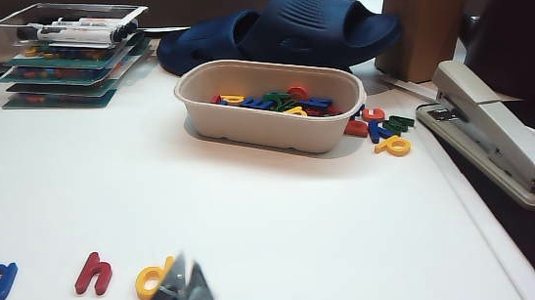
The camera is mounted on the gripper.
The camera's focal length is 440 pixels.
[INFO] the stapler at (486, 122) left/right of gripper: right
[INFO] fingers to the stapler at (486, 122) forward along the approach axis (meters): 0.26
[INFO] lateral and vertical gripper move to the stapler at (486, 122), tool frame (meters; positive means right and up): [0.23, -0.14]
